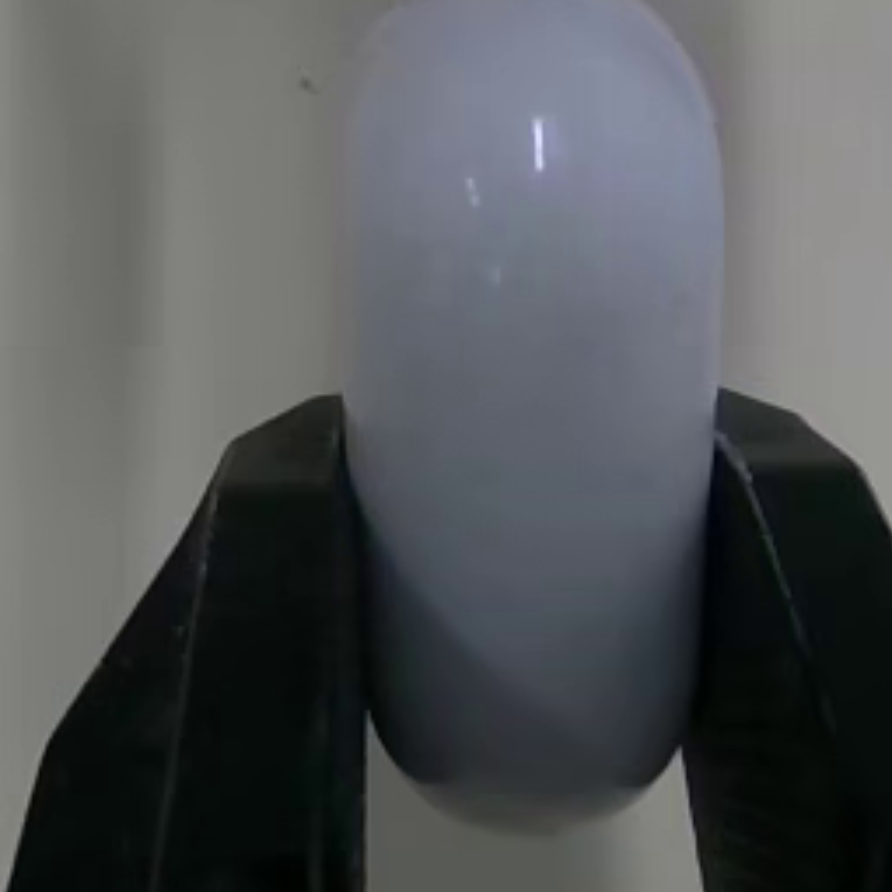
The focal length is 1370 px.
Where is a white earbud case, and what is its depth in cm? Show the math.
Position in the image: (526, 327)
Endpoints: (344, 385), (715, 394)
Apparent size = √((715 - 344)² + (394 - 385)²) = 371 px
Physical size ≈ 2.0 cm
Distance from the camera = focal length · physical size / apparent size = 1370 · 2.0 / 371 = 7.4 cm
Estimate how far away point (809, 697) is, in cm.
6.4
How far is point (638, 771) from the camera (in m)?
0.078
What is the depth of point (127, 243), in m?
0.178
